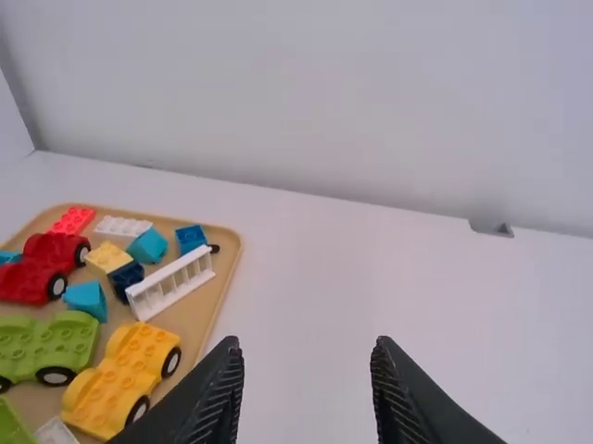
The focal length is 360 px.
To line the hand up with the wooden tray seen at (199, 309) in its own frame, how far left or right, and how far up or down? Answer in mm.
113 left, 180 down
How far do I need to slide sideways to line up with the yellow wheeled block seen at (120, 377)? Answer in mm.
155 left
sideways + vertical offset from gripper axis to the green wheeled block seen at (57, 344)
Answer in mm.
220 left, 163 down
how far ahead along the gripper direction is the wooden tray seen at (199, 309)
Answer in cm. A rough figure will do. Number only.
24
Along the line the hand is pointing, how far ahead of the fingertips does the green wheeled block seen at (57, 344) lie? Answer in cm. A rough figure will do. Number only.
17
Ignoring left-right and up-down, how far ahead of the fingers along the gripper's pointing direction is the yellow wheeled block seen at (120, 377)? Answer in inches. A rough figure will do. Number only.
6
